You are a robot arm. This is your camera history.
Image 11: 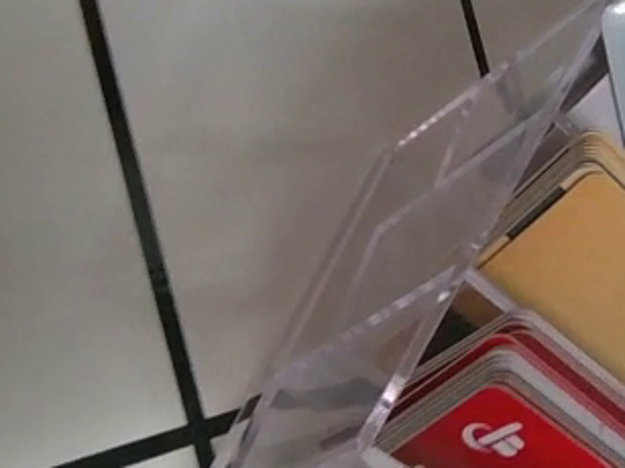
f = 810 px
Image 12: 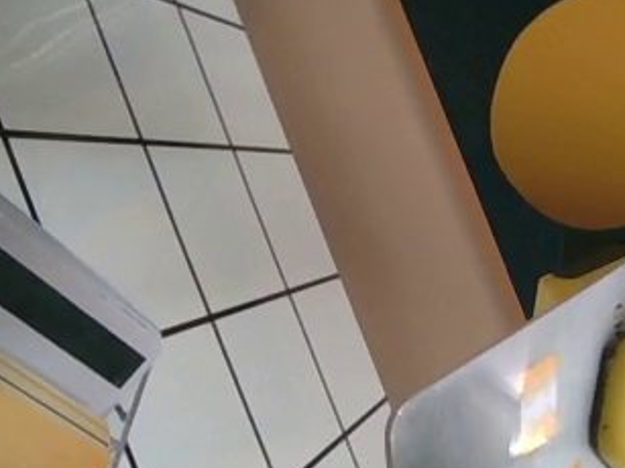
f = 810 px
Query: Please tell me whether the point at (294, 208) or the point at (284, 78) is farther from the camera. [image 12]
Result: From the camera's viewpoint, the farther of the point at (294, 208) and the point at (284, 78) is the point at (284, 78).
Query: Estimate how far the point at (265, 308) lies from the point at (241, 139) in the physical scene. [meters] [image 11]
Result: The actual distance between the point at (241, 139) and the point at (265, 308) is close to 0.036 m.
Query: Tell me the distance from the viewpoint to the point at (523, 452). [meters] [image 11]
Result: Relative to the camera, the point at (523, 452) sits at a depth of 0.132 m.
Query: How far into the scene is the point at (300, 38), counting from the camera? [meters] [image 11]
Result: The point at (300, 38) has a depth from the camera of 0.186 m.
